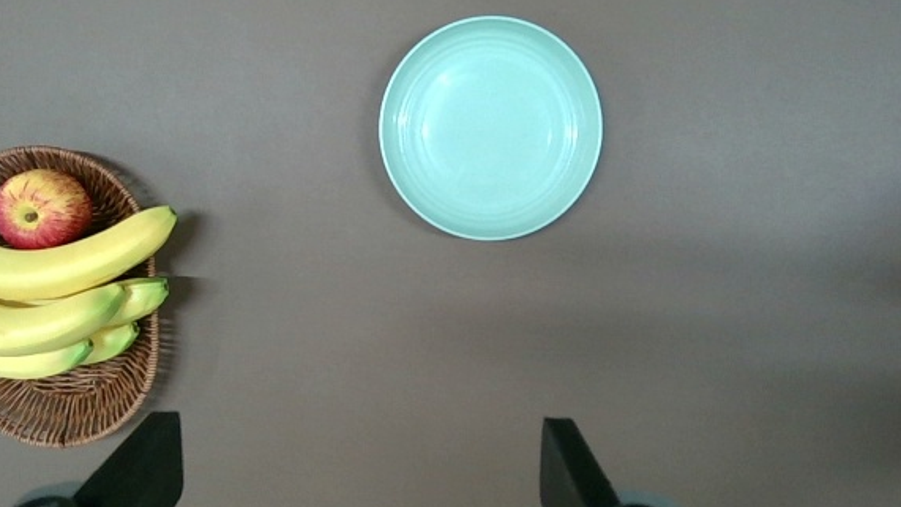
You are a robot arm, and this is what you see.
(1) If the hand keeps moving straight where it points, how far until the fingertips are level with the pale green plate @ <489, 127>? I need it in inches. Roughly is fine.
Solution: 16 in.
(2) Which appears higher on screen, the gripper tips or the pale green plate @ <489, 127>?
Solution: The pale green plate @ <489, 127>.
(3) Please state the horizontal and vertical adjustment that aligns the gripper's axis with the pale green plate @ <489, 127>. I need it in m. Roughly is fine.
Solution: Right: 0.09 m; up: 0.11 m.
